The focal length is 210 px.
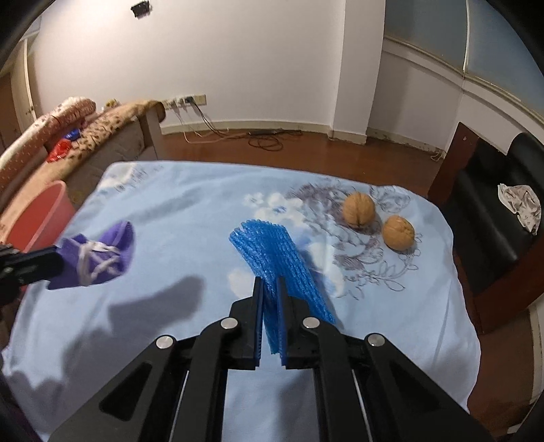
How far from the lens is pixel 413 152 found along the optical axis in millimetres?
1480

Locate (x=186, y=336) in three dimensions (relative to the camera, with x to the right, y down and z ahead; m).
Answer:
(-0.066, 0.083, 0.139)

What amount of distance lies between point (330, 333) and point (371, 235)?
159 millimetres

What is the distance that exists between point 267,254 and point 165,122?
6.261 ft

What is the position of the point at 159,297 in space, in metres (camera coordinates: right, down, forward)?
(-0.098, 0.059, 0.160)

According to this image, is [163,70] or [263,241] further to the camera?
[163,70]

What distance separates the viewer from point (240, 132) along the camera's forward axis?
149.3 cm

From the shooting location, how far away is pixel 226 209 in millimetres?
227

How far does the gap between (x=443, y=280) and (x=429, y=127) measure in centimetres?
205.9

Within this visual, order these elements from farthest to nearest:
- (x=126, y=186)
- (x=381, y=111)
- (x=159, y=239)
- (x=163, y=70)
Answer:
(x=381, y=111) > (x=163, y=70) > (x=126, y=186) > (x=159, y=239)

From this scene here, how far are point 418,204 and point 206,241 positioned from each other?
0.252m

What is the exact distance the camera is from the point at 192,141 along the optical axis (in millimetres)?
1439

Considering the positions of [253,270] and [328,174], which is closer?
[253,270]

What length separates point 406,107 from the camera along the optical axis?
1.287 meters

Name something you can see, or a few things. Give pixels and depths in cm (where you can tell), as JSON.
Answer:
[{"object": "cloth-covered table", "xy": [169, 190], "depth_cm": 24.6}, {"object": "sofa", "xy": [116, 146], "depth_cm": 57.5}, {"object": "blue foam net sleeve", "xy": [275, 251]}]

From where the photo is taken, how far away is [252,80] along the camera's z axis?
1244 mm

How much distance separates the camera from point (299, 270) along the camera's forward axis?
13.6 centimetres

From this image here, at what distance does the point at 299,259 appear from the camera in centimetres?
14.1
